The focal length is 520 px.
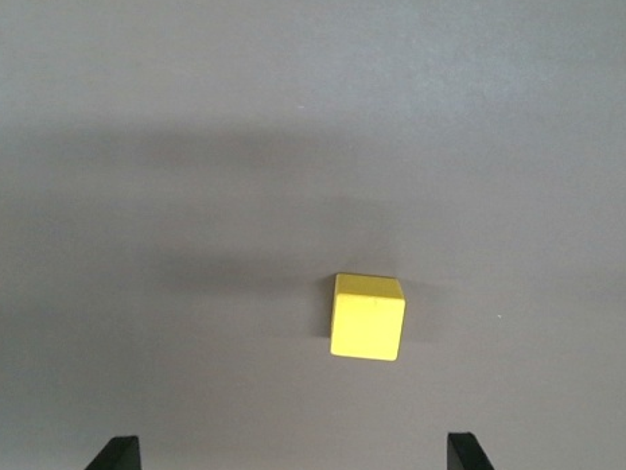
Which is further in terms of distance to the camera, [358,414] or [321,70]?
[358,414]

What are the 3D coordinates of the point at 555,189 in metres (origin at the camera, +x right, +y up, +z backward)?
(0.184, 0.035, -0.390)

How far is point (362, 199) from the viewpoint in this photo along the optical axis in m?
0.399

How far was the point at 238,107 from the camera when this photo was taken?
38.6 cm

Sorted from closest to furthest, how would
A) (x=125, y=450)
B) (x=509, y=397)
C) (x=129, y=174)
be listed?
(x=125, y=450), (x=129, y=174), (x=509, y=397)

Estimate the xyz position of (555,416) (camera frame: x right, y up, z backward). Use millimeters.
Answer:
(209, -157, -436)

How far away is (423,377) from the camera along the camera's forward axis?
0.433m

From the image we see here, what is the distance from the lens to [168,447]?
1.509 ft

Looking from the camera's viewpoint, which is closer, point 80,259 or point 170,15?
point 170,15

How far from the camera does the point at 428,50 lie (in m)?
0.371

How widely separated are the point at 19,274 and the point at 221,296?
165 millimetres

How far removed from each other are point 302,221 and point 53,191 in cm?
19.4

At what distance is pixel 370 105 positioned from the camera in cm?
38.2

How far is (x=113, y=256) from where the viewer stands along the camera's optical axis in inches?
16.49

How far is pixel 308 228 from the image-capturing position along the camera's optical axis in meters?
0.406

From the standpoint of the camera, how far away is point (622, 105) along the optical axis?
0.373 m

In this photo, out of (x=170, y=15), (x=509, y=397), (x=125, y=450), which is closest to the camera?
(x=125, y=450)

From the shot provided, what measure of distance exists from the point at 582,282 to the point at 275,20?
0.307 meters

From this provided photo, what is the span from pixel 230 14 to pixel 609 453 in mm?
477

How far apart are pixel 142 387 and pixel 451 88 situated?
349 mm

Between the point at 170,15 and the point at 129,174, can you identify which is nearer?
the point at 170,15

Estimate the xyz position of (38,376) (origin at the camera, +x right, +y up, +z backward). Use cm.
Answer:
(-23.6, -12.2, -44.8)

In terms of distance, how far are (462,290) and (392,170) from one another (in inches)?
4.42
